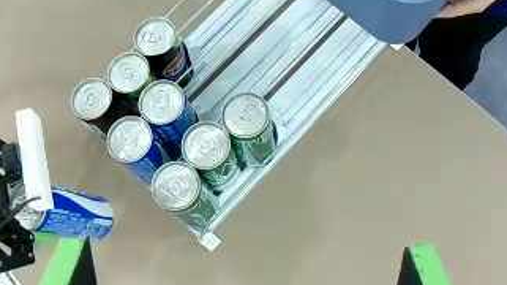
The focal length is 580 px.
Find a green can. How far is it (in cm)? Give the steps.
Position in the image: (250, 125)
Edges: (232, 136), (271, 121)
Size in the image = sqrt((271 - 232)**2 + (136 - 121)**2) = 42 px
Actual size ~ 4.4 cm
Distance from the camera = focal length * actual size / size in the image = 580 * 4.4 / 42 = 60.8 cm
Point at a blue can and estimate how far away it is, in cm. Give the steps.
Position in the image: (135, 146)
Edges: (123, 163), (150, 130)
Size in the image = sqrt((150 - 123)**2 + (163 - 130)**2) = 43 px
Actual size ~ 4.6 cm
Distance from the camera = focal length * actual size / size in the image = 580 * 4.6 / 43 = 62.0 cm
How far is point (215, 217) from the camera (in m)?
0.704
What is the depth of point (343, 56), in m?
0.759
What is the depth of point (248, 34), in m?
0.790
